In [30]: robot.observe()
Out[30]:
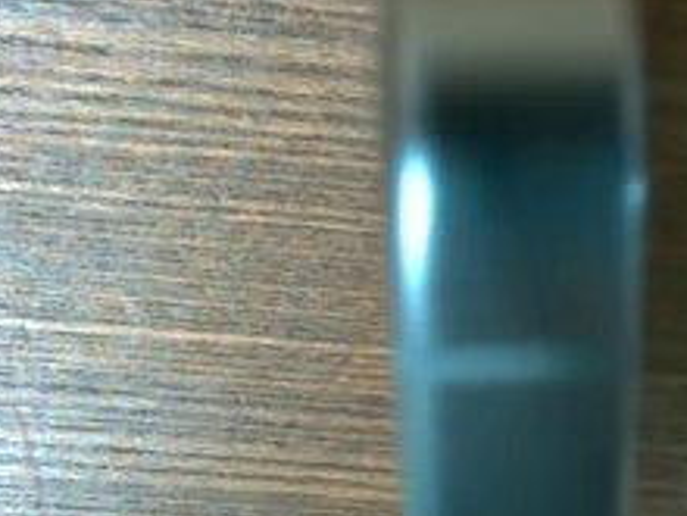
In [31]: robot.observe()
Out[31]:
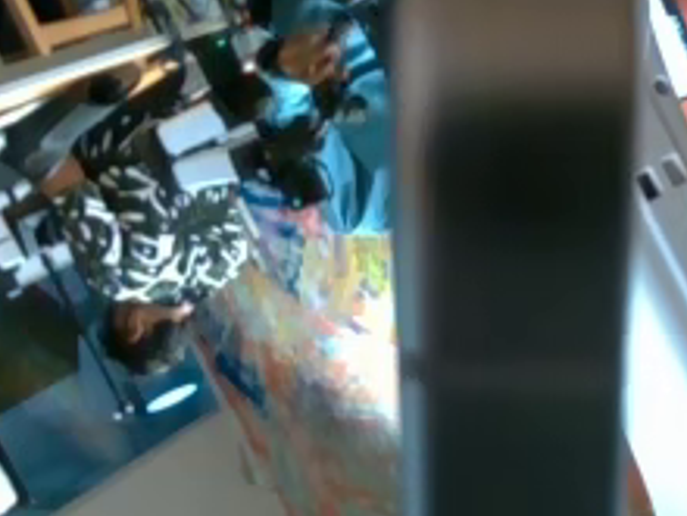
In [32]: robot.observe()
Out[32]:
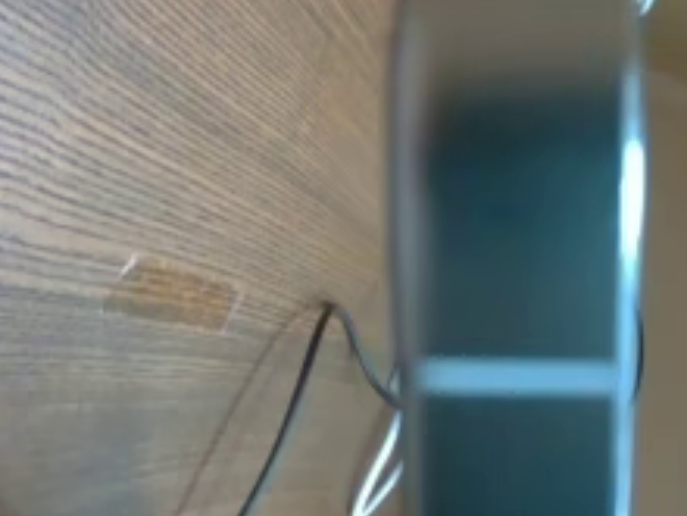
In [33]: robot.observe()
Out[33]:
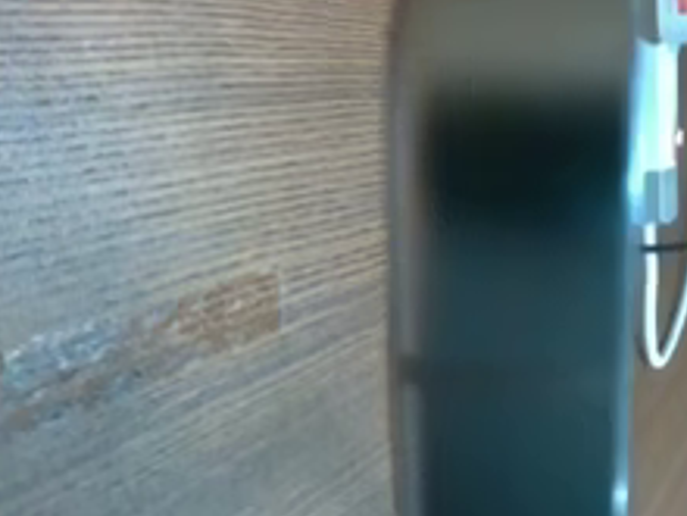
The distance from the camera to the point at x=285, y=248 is 27.2 cm.
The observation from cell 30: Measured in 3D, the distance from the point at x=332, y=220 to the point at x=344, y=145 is 0.8 cm.
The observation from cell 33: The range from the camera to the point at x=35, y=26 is 20.2 cm.
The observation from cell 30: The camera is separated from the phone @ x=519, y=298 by 5.2 cm.
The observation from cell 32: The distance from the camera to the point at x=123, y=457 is 33.2 cm.
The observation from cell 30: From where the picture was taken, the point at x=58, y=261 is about 10.9 cm away.
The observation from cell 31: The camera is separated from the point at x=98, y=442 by 437.1 cm.
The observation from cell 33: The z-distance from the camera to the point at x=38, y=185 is 20.3 cm.
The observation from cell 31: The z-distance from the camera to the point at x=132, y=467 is 441.1 cm.
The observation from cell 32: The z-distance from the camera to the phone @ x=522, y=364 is 5.2 cm.
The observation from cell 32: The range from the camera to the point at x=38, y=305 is 25.2 cm.
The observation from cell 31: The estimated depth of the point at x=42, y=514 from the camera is 418.8 cm.
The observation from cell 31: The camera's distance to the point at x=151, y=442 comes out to 448.4 cm.
